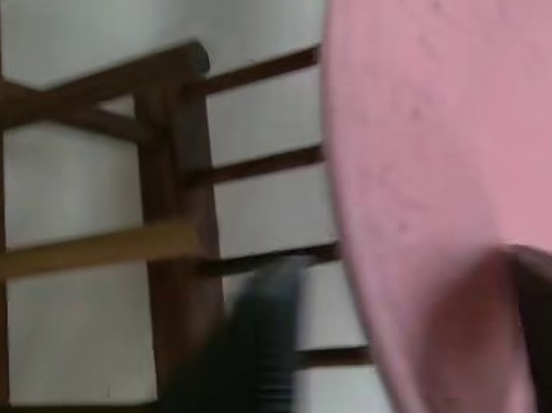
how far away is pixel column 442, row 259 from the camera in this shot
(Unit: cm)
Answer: Looks like 8.8 cm.
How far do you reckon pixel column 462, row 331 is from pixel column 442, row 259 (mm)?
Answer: Roughly 11 mm in a straight line.
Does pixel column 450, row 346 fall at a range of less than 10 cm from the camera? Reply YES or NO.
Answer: YES
